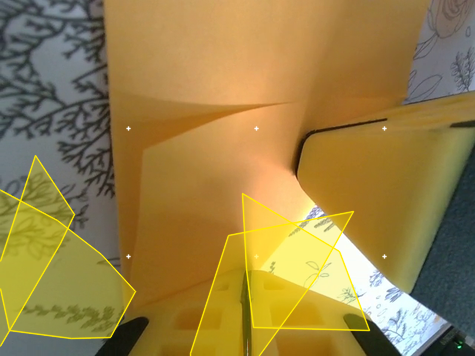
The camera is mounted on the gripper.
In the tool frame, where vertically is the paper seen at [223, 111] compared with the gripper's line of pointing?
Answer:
5.7 cm up
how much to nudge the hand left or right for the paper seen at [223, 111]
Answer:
0.6 cm left
